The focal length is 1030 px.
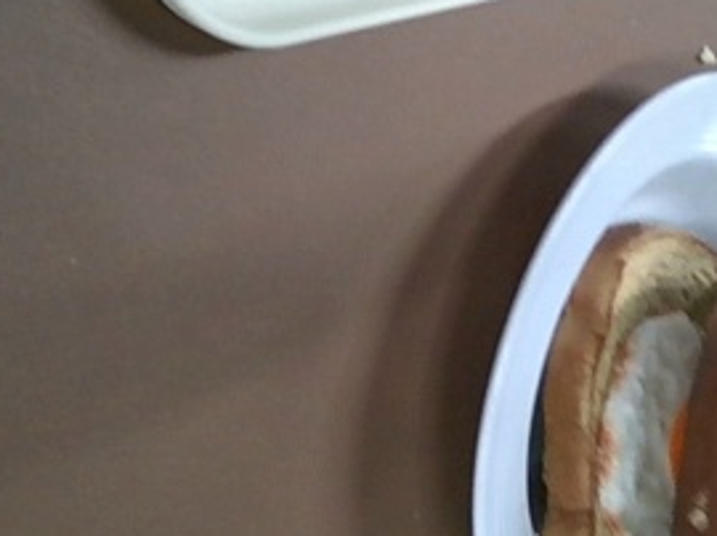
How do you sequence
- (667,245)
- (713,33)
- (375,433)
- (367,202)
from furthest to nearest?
(713,33) → (667,245) → (375,433) → (367,202)

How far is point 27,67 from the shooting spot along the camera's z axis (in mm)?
210

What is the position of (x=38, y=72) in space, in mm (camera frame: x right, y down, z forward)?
(-63, -39, 211)

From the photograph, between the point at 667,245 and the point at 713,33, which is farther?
the point at 713,33

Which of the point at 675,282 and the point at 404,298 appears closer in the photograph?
the point at 404,298

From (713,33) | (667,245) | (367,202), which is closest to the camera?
(367,202)

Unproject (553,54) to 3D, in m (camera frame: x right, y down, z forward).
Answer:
(0.062, -0.068, 0.321)

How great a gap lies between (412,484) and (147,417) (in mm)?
105

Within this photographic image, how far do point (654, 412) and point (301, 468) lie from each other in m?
0.123

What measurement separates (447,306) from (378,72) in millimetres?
79

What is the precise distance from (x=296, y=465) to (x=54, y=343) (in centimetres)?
8.4

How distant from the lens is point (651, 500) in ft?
1.091

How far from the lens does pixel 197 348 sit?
0.833ft

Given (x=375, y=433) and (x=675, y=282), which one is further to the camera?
(x=675, y=282)

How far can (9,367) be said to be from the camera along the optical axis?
0.222 m

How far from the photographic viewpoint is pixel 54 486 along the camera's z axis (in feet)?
0.775

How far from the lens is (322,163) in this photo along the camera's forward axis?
0.266 m

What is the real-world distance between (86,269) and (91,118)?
0.032m

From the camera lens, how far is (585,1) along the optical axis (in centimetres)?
32.6

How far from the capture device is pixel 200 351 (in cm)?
25.5

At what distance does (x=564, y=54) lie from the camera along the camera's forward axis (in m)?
0.325

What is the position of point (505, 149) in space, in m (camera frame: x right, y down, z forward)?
(0.046, -0.037, 0.316)

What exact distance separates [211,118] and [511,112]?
4.29 inches
